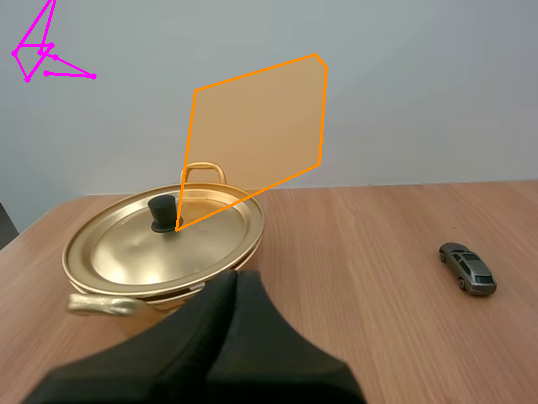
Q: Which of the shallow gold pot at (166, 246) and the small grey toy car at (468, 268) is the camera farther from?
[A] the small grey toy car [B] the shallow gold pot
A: A
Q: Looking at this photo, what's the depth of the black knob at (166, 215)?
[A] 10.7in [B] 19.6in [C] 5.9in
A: A
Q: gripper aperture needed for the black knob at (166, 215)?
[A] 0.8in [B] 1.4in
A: A
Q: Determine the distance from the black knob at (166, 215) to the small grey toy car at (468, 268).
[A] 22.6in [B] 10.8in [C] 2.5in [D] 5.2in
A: B
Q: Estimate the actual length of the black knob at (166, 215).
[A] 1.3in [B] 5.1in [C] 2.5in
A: A
